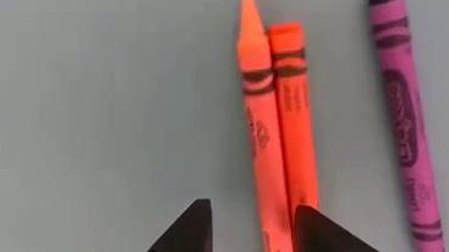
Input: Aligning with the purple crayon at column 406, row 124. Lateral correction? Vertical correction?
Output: 1.6 inches to the right and 1.0 inches up
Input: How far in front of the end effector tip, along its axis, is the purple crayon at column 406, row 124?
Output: 0.2 inches
